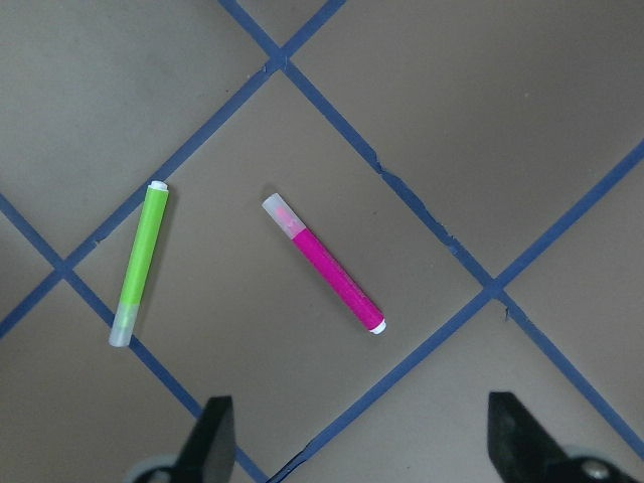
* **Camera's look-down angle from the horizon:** 85°
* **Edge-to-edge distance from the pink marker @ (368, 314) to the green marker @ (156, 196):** 7 centimetres
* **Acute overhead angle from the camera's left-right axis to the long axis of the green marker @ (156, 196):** 74°
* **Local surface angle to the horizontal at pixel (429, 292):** 0°
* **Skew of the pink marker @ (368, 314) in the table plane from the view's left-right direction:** 49°
